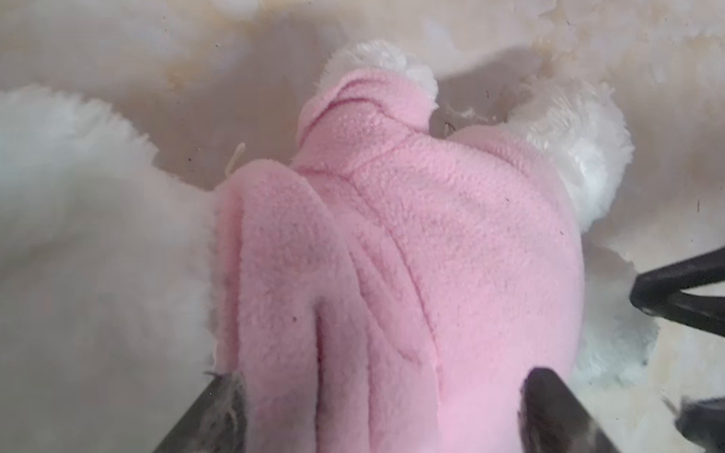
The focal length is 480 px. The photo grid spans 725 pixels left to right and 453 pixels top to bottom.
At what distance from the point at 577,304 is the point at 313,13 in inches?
6.70

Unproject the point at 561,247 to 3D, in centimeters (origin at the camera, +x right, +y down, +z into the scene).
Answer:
(7.2, 0.6, 17.4)

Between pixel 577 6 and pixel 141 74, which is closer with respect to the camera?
pixel 141 74

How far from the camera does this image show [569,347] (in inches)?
7.02

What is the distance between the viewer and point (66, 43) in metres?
0.191

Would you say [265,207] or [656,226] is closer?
[265,207]

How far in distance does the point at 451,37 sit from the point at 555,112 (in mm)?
81

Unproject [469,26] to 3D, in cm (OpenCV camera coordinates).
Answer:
(6.4, -11.1, 26.4)

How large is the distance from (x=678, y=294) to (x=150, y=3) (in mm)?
255

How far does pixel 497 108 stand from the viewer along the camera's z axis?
0.890 feet

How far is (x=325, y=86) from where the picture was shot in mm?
166

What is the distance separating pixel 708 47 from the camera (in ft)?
1.147

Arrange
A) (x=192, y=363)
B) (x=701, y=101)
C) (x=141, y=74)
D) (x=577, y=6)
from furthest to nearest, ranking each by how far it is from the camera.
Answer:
(x=701, y=101)
(x=577, y=6)
(x=141, y=74)
(x=192, y=363)

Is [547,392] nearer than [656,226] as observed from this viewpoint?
Yes

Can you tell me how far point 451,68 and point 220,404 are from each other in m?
0.215

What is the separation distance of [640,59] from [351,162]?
0.280 metres

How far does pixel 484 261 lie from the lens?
0.154m

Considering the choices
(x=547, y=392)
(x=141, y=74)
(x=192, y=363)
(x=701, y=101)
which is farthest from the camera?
(x=701, y=101)

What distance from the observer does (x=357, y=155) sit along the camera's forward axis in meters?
0.149

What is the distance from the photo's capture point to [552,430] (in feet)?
0.269

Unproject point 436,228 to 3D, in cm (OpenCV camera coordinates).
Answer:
(2.3, -0.1, 14.9)

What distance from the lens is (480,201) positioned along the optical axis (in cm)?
15.9

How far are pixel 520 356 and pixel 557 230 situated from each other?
45 millimetres
